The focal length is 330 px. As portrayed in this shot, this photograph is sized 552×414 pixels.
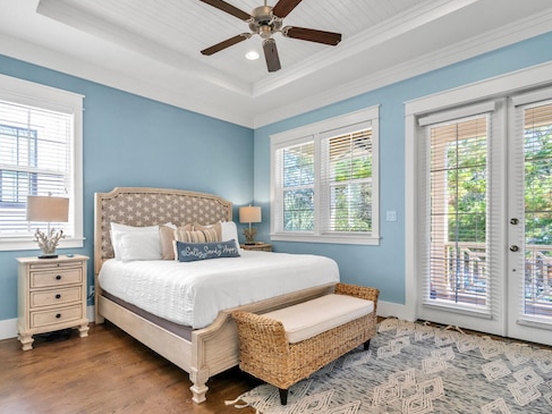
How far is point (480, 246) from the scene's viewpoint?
3223 mm

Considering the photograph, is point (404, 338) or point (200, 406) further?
point (404, 338)

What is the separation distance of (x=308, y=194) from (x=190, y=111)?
2.03 m

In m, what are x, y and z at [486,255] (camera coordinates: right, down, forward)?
(2.03, 0.48, 3.17)

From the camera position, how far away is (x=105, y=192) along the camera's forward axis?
3737 mm

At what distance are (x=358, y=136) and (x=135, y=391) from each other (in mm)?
3595

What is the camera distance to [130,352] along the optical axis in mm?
2646

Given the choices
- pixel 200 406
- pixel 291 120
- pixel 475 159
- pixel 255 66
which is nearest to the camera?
pixel 200 406

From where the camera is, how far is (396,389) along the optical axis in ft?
6.66

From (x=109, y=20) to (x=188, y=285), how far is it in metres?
2.75

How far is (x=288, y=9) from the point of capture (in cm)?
230

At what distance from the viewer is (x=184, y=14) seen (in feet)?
10.3

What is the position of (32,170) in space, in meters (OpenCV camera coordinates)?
(-2.46, -0.36, 3.26)

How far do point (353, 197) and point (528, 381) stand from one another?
253 centimetres

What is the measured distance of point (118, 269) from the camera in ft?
9.92

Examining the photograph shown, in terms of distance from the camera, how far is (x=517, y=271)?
118 inches

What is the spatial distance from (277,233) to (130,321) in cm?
275

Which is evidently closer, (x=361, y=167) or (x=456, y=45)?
(x=456, y=45)

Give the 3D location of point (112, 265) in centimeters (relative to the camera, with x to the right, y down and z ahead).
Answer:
(-164, 60, 317)

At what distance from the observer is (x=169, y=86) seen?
13.9 feet

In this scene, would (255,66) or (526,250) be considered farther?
(255,66)

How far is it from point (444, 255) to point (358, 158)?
5.04 feet

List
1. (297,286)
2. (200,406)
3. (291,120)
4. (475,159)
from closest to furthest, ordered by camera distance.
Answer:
(200,406) < (297,286) < (475,159) < (291,120)
